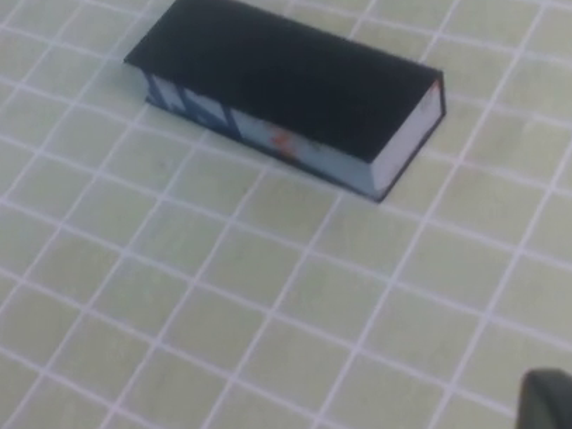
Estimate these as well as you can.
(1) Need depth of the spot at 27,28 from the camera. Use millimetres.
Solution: 596 mm
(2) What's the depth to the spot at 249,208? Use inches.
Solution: 18.4 in
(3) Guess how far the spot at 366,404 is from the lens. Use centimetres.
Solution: 40.0 cm
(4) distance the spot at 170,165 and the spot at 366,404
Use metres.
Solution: 0.186 m
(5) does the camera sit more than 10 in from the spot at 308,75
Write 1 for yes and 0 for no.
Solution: 1
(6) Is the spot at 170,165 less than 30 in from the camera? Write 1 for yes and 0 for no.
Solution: 1
